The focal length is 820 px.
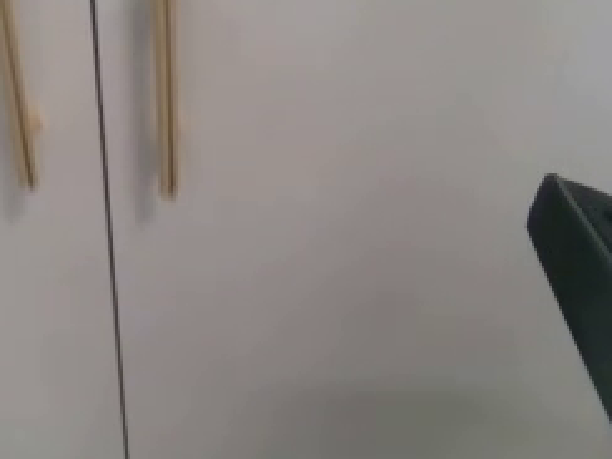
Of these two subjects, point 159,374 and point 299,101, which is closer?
point 299,101

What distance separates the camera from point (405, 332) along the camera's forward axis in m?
0.59

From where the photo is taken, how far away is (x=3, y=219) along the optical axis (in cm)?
50.2

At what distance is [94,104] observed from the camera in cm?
44.9

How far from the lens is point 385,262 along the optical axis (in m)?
0.54

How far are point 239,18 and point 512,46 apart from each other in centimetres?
14.1

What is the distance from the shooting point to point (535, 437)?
676mm

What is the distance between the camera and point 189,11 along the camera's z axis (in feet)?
1.36

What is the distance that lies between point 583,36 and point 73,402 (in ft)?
1.47

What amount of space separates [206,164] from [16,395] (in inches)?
11.32

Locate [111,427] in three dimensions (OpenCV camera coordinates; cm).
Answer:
(-16.2, 16.5, 66.1)

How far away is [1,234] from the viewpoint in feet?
1.68

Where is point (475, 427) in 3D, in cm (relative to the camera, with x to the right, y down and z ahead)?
(13.1, 15.6, 66.5)

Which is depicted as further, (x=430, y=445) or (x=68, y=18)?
(x=430, y=445)

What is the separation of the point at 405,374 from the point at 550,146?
21.5 centimetres

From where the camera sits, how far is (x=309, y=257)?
0.54m

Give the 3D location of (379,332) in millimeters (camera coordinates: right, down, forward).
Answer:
(50, 72, 586)

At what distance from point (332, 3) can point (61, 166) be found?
0.610 ft

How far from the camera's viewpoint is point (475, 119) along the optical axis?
0.47 meters

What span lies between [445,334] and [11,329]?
312 mm

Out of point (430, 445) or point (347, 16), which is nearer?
point (347, 16)
